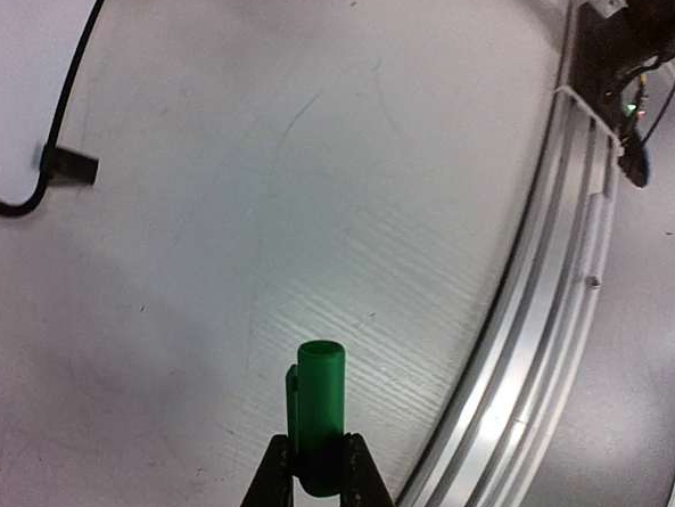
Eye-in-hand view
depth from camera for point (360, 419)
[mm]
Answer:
Roughly 203mm.
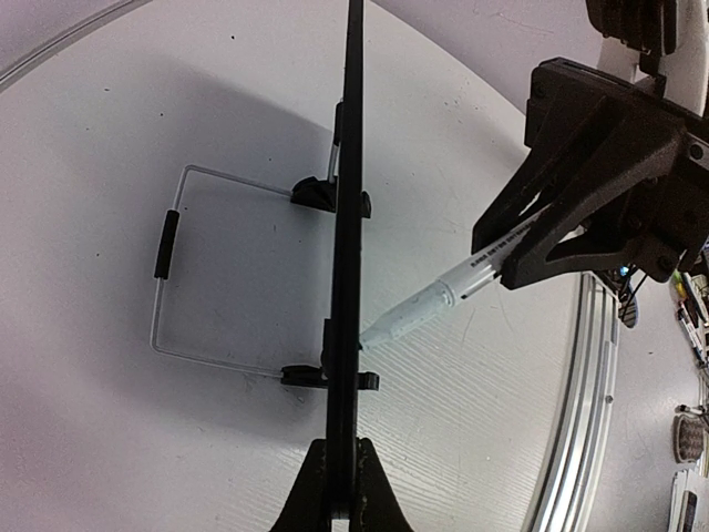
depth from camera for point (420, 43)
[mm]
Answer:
Roughly 551mm.
